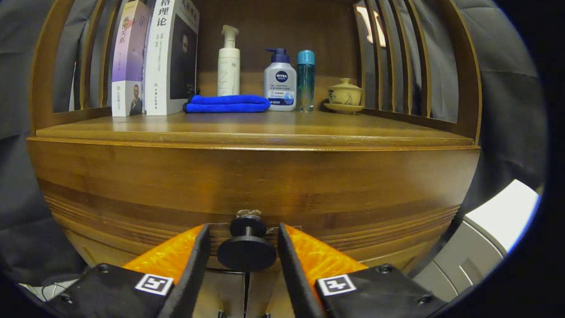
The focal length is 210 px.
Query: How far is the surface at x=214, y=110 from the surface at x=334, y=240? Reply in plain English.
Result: They're about 10.1 inches apart.
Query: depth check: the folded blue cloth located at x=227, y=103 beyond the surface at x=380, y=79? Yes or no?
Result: No.
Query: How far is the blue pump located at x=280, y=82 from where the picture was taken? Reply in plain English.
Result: The depth is 13.8 inches.
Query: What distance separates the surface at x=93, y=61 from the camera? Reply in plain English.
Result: That's 7.3 inches.
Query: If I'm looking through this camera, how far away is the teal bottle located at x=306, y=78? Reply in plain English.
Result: Maybe 14.8 inches.
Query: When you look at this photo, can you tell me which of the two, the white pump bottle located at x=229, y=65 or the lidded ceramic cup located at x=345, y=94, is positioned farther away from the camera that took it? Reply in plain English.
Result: The lidded ceramic cup is further away.
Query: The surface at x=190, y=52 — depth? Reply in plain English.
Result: Roughly 12.4 inches from the viewpoint.
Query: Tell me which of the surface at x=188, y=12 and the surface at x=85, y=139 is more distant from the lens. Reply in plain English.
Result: the surface at x=188, y=12
